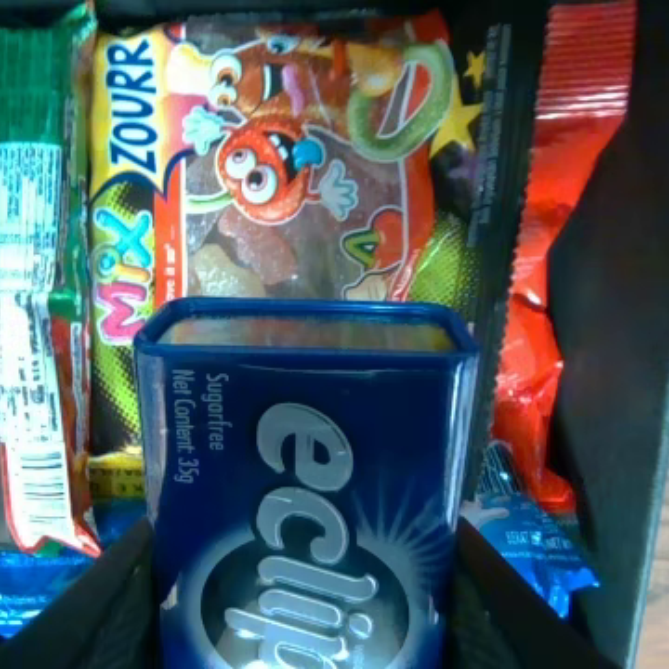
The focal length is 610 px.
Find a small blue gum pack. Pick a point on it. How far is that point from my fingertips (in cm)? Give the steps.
Where the fingertips would meet: at (289, 549), depth ~ 9.5 cm
Small blue gum pack: at (309, 393), depth ~ 6.8 cm
Forward = object depth - fingertip depth = 6.8 - 9.5 = -2.7 cm
Right of the fingertips ~ 0.2 cm
Down from the fingertips ~ -2.7 cm
Distance = sqrt(forward**2 + right**2 + down**2) = sqrt((-2.7)**2 + 0.2**2 + (-2.7)**2) = 3.8 cm
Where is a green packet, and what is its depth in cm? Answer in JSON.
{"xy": [23, 281], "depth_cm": 14.0}
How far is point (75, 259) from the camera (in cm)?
14.5
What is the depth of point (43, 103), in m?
0.137
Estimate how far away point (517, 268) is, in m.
0.167
